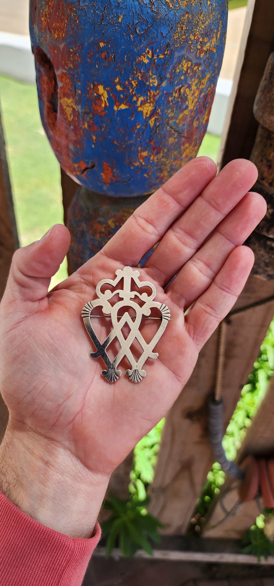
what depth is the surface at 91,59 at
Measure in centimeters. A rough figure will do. 20 centimetres.
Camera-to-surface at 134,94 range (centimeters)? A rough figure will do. 21 centimetres, roughly.
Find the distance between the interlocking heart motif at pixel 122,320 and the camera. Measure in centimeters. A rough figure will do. I'd say 27 centimetres.
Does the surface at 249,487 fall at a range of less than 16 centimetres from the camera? no
